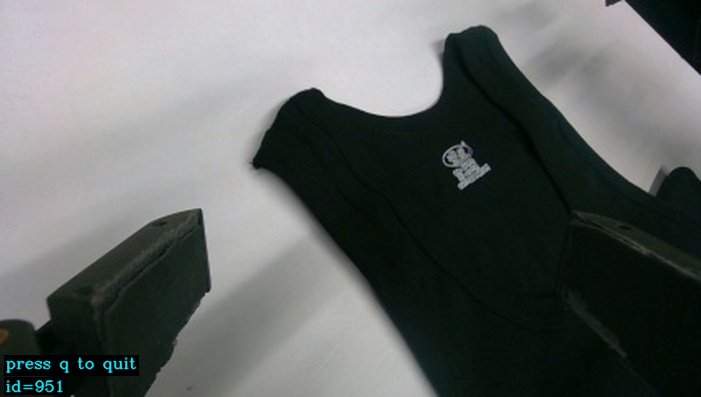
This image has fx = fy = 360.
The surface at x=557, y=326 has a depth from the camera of 0.18 meters.
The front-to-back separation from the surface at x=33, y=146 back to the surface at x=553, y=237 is 0.08 meters.
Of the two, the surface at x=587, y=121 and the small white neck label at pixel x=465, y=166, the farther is the surface at x=587, y=121.
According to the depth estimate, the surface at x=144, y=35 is 0.17 meters from the camera.
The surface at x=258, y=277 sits 0.14 meters from the camera.
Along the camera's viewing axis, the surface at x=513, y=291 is 0.18 meters out.
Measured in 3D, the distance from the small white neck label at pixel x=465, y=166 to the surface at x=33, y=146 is 0.20 meters.
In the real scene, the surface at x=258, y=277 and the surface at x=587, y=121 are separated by 0.27 meters, point to point.
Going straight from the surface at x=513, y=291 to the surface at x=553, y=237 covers 0.05 meters.
